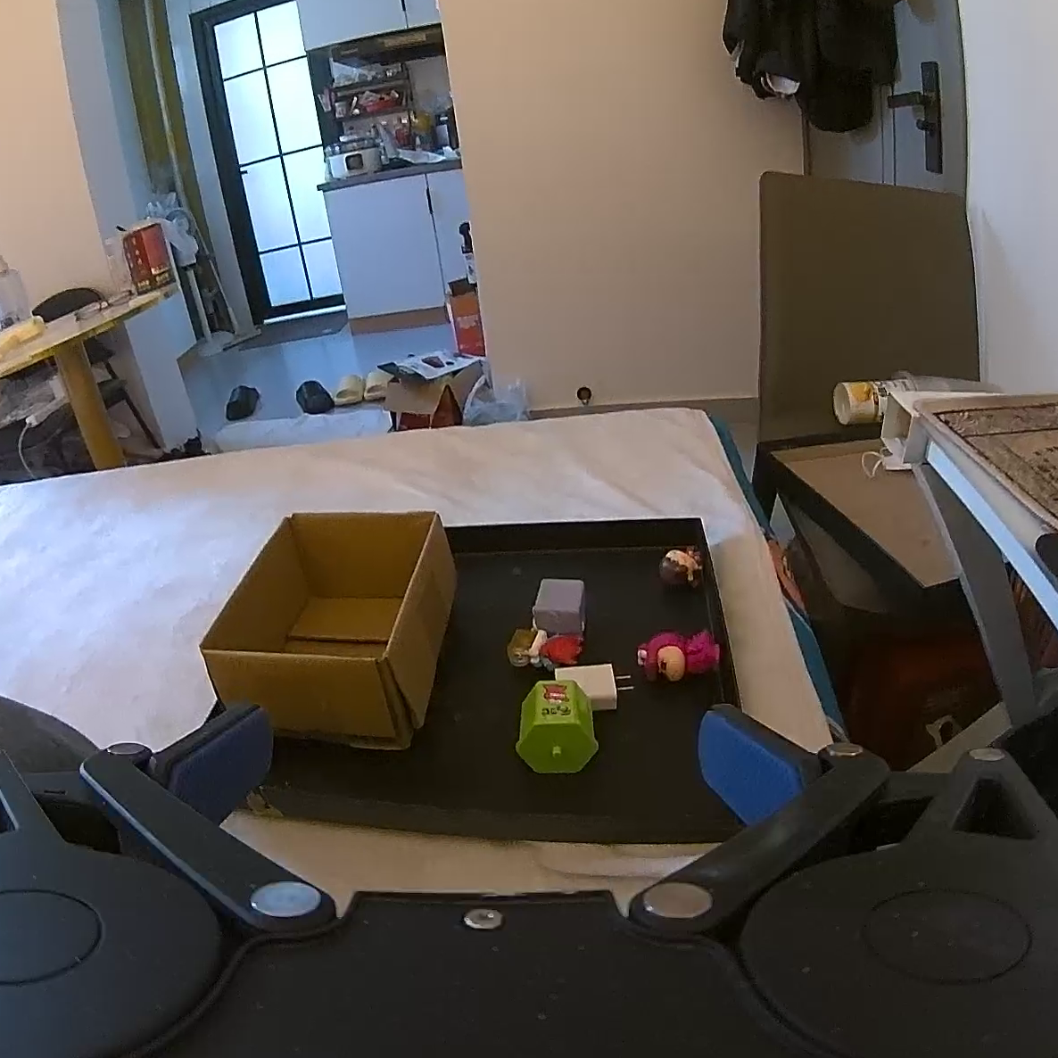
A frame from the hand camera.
[request] Does the green toy at (555,728) span less than 7 centimetres in width? Write 1 for yes and 0 for no.
[reply] 1
[request] Measured from the camera's view, what's the offset of the white plug at (595,685) from the green toy at (555,728) in left/right, up/down and forward/back?
[reply] right 3.8 centimetres, up 1.6 centimetres, forward 6.6 centimetres
[request] Which 3D move takes the black tray at (492,790) to the green toy at (555,728), stated as camera left/right, up/down and forward/back distances?
[reply] right 4.2 centimetres, up 5.2 centimetres, back 1.7 centimetres
